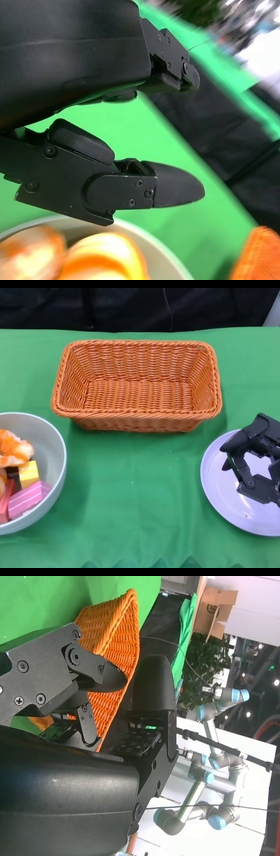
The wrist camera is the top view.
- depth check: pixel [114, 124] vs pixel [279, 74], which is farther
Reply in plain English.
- Looks like pixel [279, 74].
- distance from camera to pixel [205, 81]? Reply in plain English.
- It's about 79.1 cm away.
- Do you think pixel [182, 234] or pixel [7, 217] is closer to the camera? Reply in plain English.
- Looks like pixel [7, 217].
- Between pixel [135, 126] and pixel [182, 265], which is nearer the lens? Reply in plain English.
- Closer: pixel [182, 265]
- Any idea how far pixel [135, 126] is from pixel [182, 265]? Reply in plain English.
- About 27.1 cm apart.
